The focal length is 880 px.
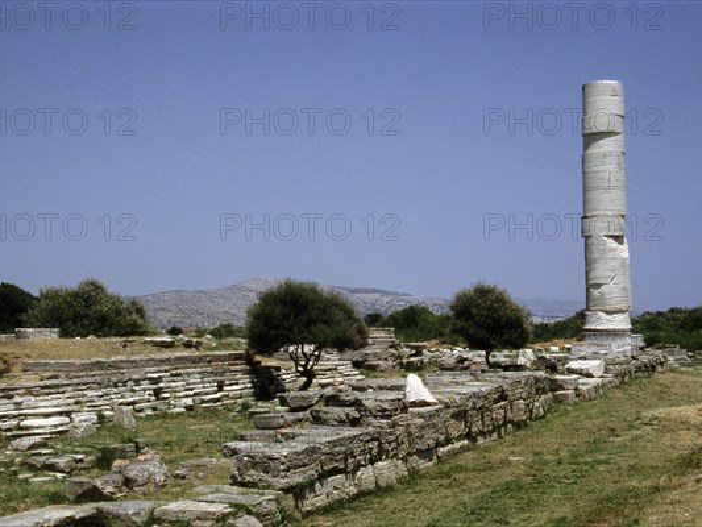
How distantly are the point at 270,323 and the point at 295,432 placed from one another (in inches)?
537

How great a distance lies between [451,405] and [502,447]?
116 cm

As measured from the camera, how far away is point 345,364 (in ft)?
94.6

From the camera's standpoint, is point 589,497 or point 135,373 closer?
point 589,497

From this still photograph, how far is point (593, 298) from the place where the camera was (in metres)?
27.2

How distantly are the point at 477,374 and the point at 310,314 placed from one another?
7871 mm

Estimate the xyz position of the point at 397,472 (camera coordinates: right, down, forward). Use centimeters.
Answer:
(53, 241, 1016)

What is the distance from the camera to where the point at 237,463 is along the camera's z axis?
8.43 meters

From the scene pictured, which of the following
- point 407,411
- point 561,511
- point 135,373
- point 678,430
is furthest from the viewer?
point 135,373

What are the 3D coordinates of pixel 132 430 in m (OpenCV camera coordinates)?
(-4.26, 3.25, 17.13)

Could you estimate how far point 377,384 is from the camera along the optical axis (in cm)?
1327

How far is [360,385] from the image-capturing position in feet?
43.5

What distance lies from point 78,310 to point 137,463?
22.0m

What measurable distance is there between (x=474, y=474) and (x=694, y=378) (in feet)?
52.0

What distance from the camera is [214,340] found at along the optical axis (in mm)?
30161

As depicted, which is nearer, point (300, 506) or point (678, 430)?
point (300, 506)

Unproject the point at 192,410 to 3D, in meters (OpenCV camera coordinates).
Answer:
(-3.73, 3.46, 20.73)

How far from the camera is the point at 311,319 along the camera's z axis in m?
23.2

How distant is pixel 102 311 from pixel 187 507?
84.6ft

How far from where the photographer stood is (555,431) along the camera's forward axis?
13.9 meters

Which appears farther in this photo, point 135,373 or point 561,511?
point 135,373

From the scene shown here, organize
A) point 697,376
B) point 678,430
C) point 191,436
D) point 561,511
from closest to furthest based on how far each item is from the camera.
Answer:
point 561,511, point 678,430, point 191,436, point 697,376

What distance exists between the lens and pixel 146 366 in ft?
71.8
